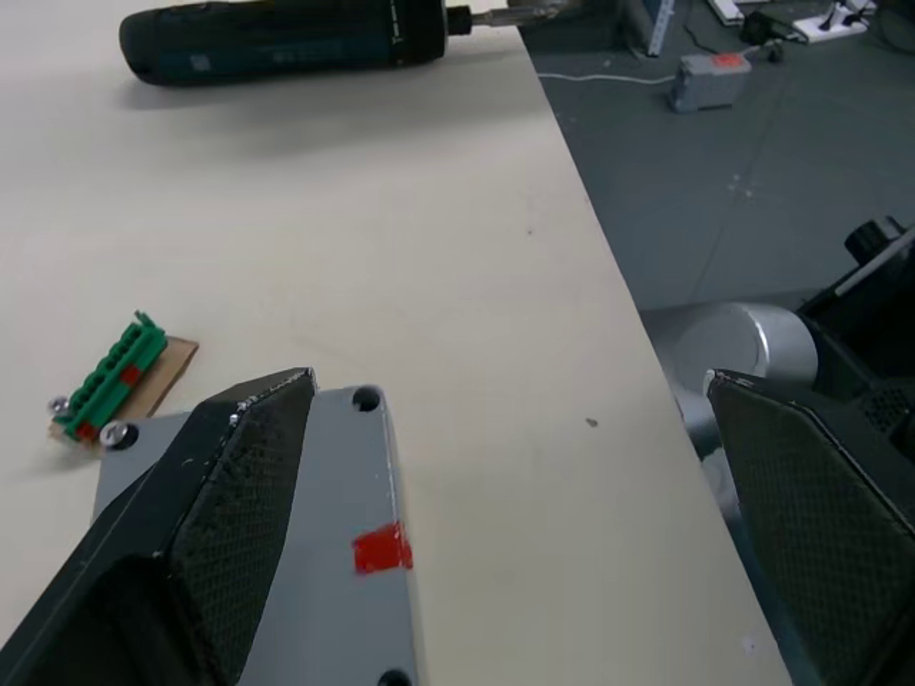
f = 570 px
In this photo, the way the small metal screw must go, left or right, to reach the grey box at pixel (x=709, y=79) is right.
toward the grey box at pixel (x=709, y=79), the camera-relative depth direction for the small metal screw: farther
